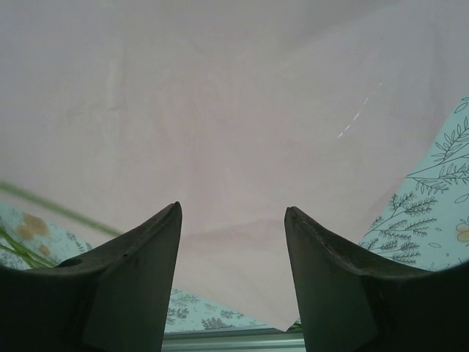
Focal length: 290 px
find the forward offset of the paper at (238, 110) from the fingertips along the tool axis 12.0 centimeters from the fingertips.
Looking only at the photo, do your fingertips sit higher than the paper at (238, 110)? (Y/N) N.
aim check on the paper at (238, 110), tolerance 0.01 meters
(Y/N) N
